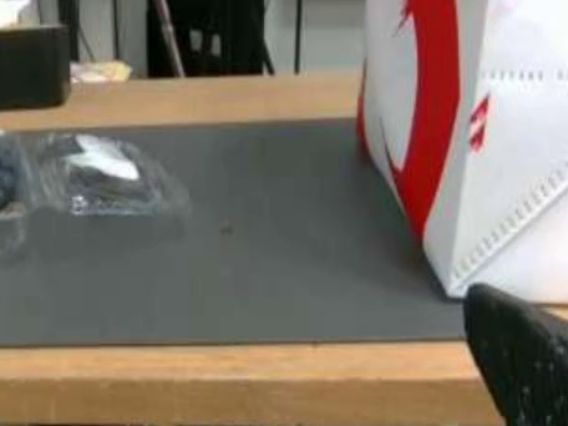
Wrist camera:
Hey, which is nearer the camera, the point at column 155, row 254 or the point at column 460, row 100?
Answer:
Looking at the point at column 155, row 254 and the point at column 460, row 100, the camera sits closer to the point at column 460, row 100.
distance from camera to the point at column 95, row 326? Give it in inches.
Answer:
The depth of the point at column 95, row 326 is 12.6 in.
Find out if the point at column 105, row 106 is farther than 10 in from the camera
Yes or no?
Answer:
yes
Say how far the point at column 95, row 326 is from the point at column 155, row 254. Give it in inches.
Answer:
The real-world distance between the point at column 95, row 326 and the point at column 155, row 254 is approximately 3.4 in.
